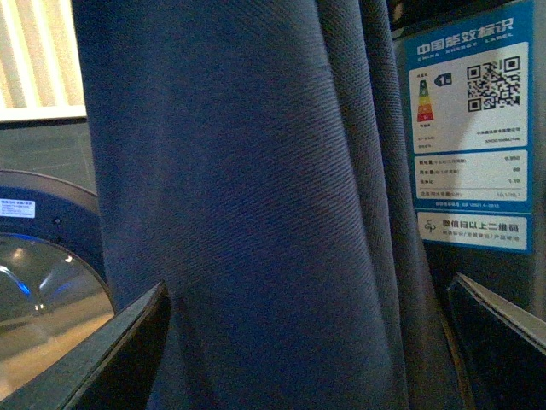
**Question:** If the jaws kept going straight ahead, would they pass within 4.7 centimetres of the energy label seen at (469, 128)? True or false?
**Answer:** False.

**Question:** Say the move that gets the fingers lined up with the clothes seen at (247, 196). In centimeters, please. Roughly is fine. Write numbers in words.
**Answer:** Left one centimetre and up three centimetres.

**Question:** Please report the distance between the lens and the clothes seen at (247, 196). In centimeters, please. Roughly is fine. Write numbers in words.
**Answer:** Eight centimetres.

